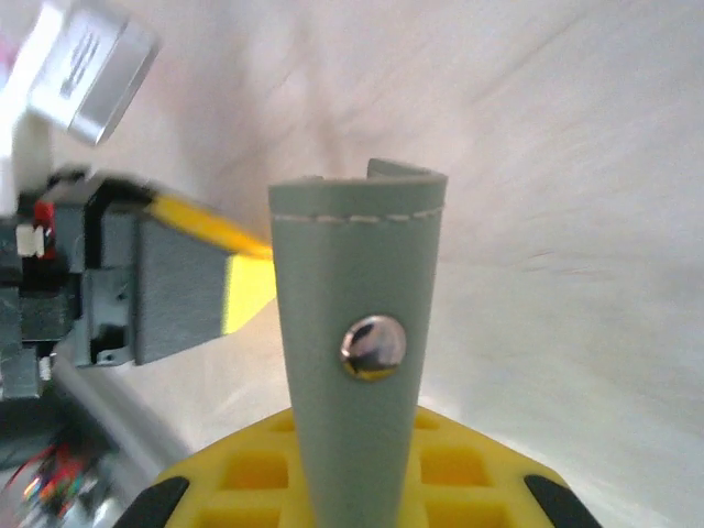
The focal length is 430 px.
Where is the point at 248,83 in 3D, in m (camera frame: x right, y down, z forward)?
(-0.053, -0.099, 0.233)

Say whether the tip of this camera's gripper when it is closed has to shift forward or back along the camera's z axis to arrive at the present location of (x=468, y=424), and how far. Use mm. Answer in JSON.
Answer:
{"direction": "forward", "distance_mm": 64}

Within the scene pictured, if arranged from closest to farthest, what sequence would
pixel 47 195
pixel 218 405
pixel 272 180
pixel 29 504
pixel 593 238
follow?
pixel 593 238 < pixel 47 195 < pixel 272 180 < pixel 218 405 < pixel 29 504

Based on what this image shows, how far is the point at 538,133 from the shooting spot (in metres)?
0.142

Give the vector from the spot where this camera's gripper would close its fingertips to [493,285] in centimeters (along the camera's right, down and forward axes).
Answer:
(5.0, -2.8, 5.8)

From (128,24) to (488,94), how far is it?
0.409 ft

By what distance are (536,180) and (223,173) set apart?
0.169 metres

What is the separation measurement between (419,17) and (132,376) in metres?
0.293

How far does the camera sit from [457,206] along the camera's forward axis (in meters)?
0.159

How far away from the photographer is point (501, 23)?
0.149 m

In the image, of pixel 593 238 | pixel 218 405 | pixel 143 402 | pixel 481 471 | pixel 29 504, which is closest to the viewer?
pixel 481 471

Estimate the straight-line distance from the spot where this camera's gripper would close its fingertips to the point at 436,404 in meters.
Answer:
0.081

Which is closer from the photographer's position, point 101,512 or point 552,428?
point 552,428

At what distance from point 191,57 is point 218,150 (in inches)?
2.68

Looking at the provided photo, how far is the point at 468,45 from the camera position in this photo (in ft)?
0.514

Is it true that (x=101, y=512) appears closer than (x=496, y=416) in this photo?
No

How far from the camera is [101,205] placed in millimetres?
168

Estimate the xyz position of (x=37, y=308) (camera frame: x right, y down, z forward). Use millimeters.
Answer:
(-99, 14, 137)

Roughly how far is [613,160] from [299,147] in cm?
13.3

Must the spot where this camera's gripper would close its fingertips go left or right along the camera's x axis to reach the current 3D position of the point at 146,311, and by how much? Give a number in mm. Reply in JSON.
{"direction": "left", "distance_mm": 77}

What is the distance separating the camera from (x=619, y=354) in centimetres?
12.8

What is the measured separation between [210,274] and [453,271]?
0.305 ft

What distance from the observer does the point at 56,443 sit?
1.211ft

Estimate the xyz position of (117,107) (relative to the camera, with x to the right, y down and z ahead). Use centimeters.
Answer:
(-8.0, -5.5, 15.0)

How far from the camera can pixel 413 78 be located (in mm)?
171

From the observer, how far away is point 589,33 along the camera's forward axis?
13.3cm

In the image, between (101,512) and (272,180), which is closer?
(272,180)
